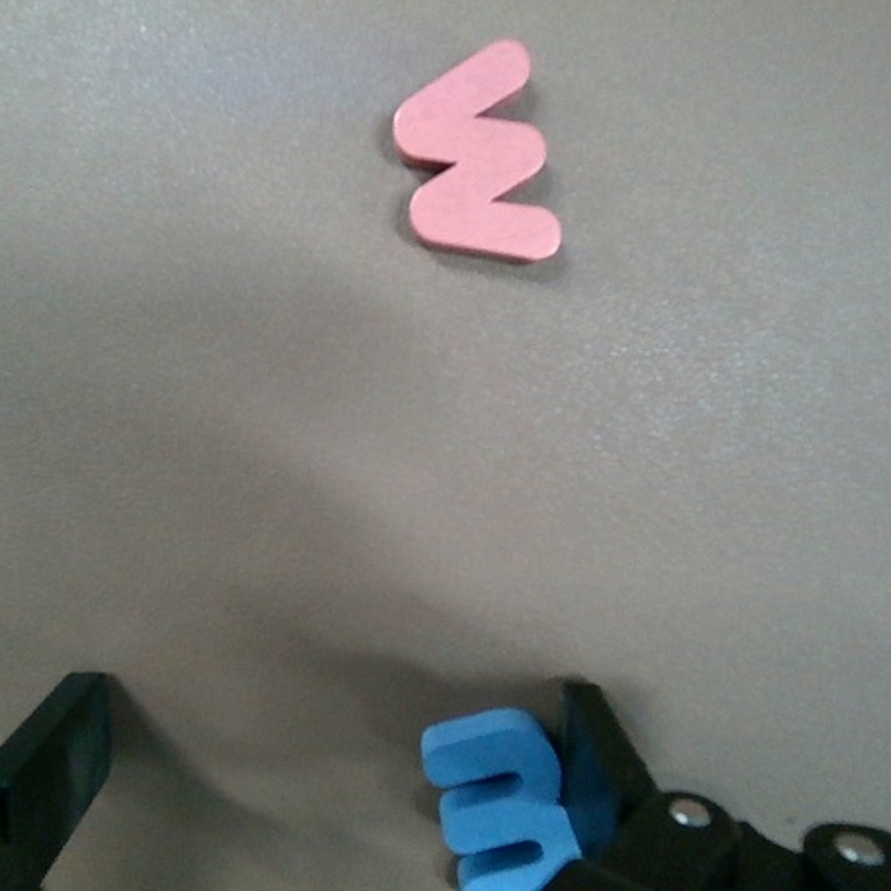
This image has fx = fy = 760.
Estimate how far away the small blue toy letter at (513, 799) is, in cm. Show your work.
True size ~ 2.2 cm
Opposite edges: (441, 820), (560, 786)
Size in the image = sqrt((560 - 441)**2 + (820 - 786)**2) = 124 px
Depth = focal length * true size / size in the image = 760 * 2.2 / 124 = 13.5 cm
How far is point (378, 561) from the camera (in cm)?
13.7
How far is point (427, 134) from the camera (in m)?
0.123
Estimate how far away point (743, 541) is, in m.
0.136
